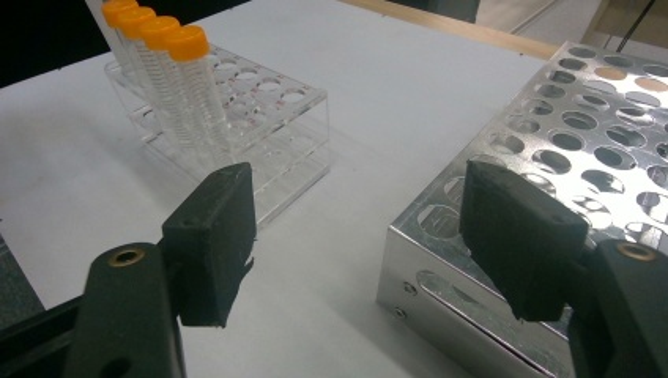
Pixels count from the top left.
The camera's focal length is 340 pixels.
3D distance between the spot at <197, 153> and the spot at <366, 263>	5.5 inches
the spot at <300, 140> range from camera	10.1 inches
the spot at <366, 263> range from camera	8.7 inches
the spot at <197, 153> distance to camera	9.6 inches
distance camera to the spot at <523, 21>	87.9 inches
the spot at <399, 243> distance from lens	5.9 inches
